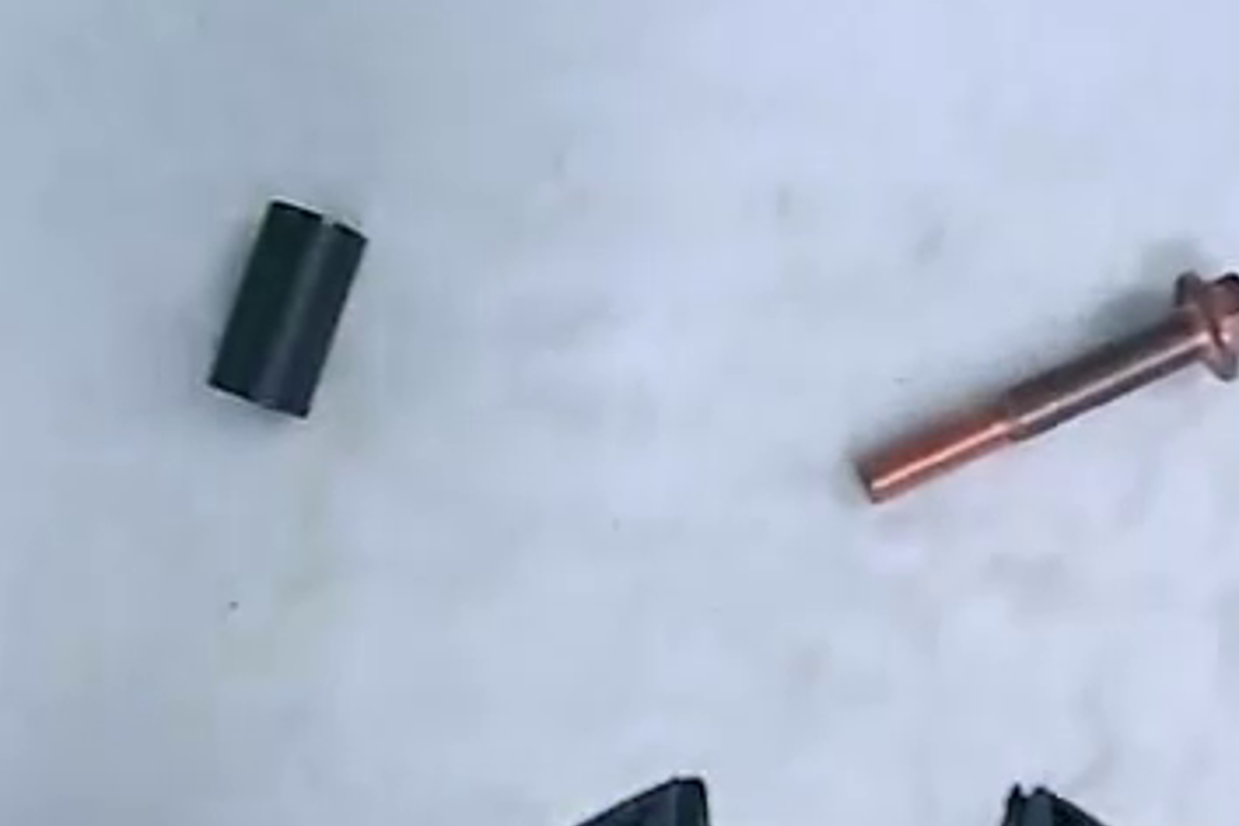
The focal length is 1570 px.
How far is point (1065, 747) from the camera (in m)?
0.275
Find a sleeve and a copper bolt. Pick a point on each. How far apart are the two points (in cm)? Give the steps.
Sleeve: pixel (292, 306), depth ≈ 26.3 cm
Copper bolt: pixel (1058, 386), depth ≈ 26.5 cm
Difference across the image ≈ 12.8 cm
Depth difference = 26.5 - 26.3 = 0.2 cm
Total distance = √(difference across the image² + depth difference²) = √(12.8² + 0.2²) = 12.8 cm
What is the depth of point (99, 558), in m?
0.275
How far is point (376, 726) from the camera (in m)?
0.275
